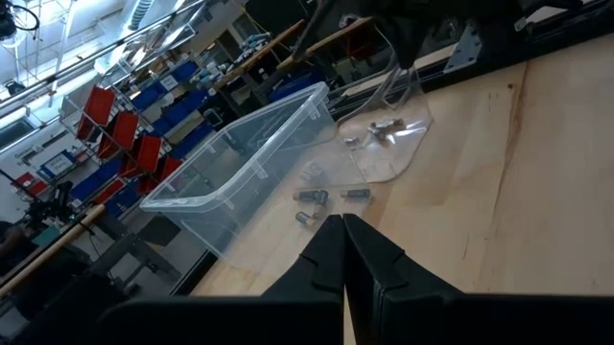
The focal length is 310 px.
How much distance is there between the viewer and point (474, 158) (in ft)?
1.10

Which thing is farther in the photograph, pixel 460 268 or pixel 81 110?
pixel 81 110

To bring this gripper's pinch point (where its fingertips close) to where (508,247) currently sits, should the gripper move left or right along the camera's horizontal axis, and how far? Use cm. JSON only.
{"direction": "right", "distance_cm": 14.3}

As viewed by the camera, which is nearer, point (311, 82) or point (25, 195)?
point (311, 82)

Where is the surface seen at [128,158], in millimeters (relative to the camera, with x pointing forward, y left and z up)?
(3136, 1839, 169)

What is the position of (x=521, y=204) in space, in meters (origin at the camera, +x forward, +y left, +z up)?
(0.258, -0.178, -0.025)

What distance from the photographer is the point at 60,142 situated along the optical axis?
4.12 meters

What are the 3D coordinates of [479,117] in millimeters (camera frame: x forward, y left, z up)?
(388, -214, 73)

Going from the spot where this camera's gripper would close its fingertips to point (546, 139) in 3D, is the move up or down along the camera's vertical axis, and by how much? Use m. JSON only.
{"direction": "up", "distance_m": 0.054}

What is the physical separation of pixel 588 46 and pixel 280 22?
4181 mm

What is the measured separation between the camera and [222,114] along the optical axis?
12.378ft

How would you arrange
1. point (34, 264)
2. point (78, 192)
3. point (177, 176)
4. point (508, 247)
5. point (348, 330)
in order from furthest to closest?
point (78, 192) → point (34, 264) → point (177, 176) → point (348, 330) → point (508, 247)

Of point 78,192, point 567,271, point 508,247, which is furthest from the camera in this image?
point 78,192

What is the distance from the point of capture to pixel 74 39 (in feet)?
14.91

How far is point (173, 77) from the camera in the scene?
4.29 m

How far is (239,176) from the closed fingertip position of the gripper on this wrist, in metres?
0.15

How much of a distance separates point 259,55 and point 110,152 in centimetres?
184.4

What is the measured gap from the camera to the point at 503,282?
0.22m

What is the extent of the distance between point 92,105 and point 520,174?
3.61 m

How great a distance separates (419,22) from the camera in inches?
12.54

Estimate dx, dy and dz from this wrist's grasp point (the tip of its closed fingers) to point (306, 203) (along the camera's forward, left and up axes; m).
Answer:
(0.200, 0.013, -0.009)

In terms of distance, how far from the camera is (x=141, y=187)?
3.39m

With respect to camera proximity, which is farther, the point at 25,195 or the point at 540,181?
the point at 25,195

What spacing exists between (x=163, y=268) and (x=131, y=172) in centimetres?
130.1

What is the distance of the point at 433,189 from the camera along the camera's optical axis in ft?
1.11

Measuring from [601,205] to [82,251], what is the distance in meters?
2.65

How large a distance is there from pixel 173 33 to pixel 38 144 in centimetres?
255.7
